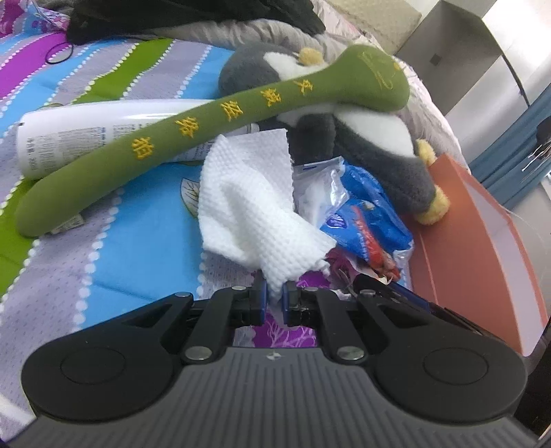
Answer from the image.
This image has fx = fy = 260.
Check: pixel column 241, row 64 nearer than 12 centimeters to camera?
no
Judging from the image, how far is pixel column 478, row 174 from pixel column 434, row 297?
around 234.7 centimeters
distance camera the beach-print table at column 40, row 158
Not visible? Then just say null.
null
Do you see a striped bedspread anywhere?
yes
